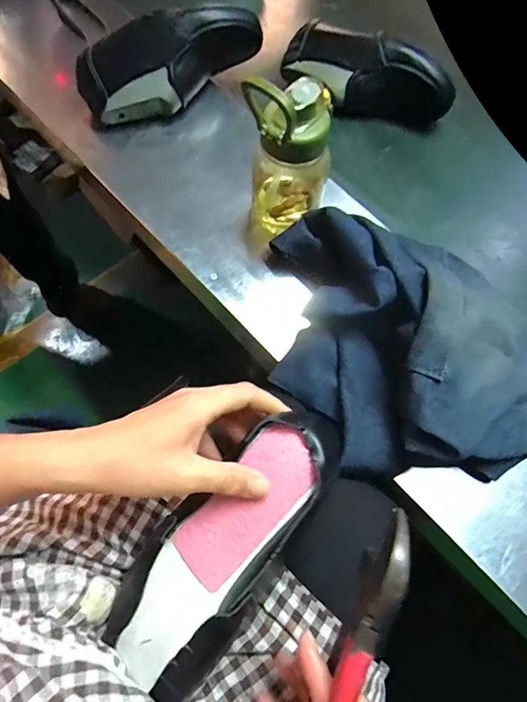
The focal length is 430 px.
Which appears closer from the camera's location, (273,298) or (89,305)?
(273,298)

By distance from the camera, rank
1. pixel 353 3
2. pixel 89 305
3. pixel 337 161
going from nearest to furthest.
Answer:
pixel 337 161 → pixel 353 3 → pixel 89 305

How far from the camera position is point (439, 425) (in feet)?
1.296

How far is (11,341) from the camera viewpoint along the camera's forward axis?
1255 millimetres

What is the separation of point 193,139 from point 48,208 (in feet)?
3.179

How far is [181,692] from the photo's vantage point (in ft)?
1.012

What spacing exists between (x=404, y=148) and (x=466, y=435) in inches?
19.51

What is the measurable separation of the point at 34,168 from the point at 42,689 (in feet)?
5.223

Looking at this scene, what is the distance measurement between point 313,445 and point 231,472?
5.9cm

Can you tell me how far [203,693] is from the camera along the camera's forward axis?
0.327 m

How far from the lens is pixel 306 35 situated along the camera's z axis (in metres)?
0.672

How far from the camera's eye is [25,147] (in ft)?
4.653

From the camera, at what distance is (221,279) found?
53.1 centimetres

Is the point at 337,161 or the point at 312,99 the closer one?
the point at 312,99

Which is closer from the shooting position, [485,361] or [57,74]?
[485,361]

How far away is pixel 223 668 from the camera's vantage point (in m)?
0.332

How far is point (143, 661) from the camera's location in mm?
312

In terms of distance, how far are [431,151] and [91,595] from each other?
74.1 cm

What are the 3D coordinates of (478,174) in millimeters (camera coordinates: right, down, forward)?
(341, -279, 674)

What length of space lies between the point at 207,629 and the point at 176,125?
63.1 centimetres

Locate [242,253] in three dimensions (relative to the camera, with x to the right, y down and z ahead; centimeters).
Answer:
(-2.7, -12.8, 55.6)

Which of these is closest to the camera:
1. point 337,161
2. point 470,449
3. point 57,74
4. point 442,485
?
point 470,449

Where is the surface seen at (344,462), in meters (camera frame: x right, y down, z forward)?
(0.080, 0.109, 0.417)
